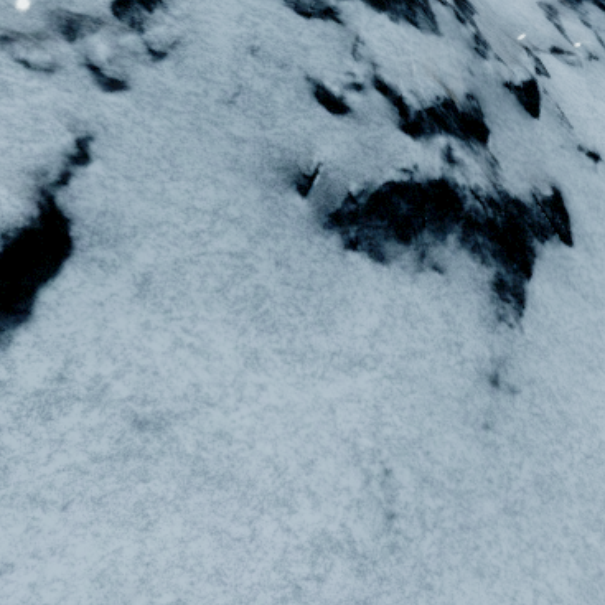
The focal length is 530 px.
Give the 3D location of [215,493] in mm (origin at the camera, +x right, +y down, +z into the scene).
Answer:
(-314, 650, 1920)

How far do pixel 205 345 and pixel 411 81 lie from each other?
2562mm

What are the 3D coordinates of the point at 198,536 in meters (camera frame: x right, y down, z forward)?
(-0.35, 0.76, 1.84)

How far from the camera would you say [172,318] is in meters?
2.06

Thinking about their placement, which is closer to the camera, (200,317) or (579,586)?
(200,317)

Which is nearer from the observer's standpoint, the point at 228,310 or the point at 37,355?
the point at 37,355

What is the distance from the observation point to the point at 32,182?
189cm

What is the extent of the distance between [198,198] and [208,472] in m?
1.14

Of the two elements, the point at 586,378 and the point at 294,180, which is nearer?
the point at 294,180

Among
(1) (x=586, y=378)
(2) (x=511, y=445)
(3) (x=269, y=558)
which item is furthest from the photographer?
(1) (x=586, y=378)

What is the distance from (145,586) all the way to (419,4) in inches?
172

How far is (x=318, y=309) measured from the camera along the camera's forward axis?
253 centimetres

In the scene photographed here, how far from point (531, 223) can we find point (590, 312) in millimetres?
783

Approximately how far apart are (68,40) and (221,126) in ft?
2.66

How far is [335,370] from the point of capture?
2455 millimetres

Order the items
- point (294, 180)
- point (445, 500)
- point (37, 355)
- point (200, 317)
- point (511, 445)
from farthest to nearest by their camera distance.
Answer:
point (511, 445) > point (294, 180) > point (445, 500) > point (200, 317) > point (37, 355)

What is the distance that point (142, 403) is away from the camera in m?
1.88

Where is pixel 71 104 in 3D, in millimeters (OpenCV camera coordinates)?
(-992, -849, 2096)

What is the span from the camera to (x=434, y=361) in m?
2.87

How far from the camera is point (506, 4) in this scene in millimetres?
6658

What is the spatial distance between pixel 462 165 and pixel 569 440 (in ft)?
5.91

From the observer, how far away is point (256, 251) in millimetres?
2426

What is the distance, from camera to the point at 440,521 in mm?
2475
